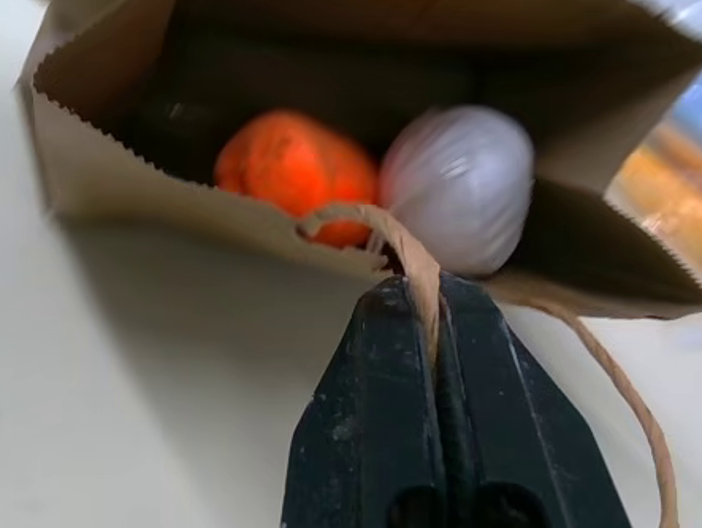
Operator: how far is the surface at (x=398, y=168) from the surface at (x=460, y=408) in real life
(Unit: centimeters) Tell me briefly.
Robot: Taking depth into account, the surface at (x=460, y=408) and the surface at (x=398, y=168) are 15.6 centimeters apart.
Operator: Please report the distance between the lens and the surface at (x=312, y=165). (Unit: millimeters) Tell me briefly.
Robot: Looking through the camera, the surface at (x=312, y=165) is about 208 millimeters away.
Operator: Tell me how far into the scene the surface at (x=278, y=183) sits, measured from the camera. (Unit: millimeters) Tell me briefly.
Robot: The z-distance from the camera to the surface at (x=278, y=183) is 206 millimeters.
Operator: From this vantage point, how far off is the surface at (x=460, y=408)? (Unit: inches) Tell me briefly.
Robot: The range from the camera to the surface at (x=460, y=408) is 2.6 inches.
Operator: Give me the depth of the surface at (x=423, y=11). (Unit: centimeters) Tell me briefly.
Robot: In camera coordinates, the surface at (x=423, y=11) has a depth of 20.2 centimeters.
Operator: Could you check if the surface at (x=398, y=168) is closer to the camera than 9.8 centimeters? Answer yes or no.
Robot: No
